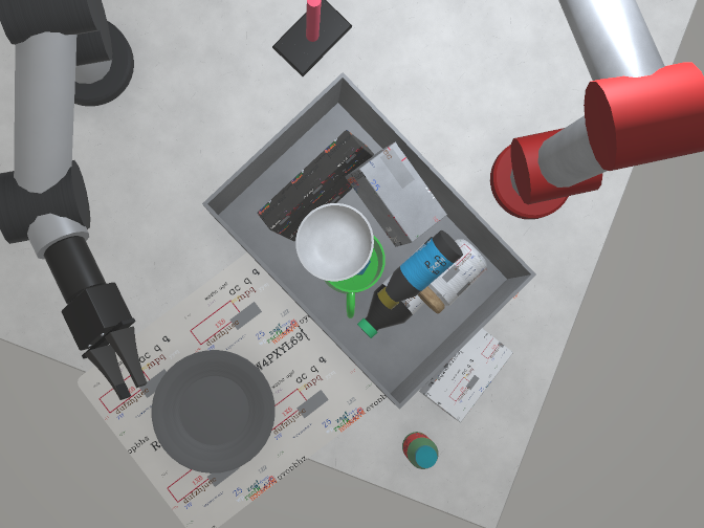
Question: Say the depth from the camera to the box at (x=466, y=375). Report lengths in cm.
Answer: 150cm

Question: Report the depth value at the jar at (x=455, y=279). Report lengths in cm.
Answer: 146cm

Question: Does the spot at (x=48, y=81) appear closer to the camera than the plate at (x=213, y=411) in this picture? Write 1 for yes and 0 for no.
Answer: 1

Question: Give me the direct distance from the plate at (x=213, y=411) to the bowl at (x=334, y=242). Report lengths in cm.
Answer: 32cm

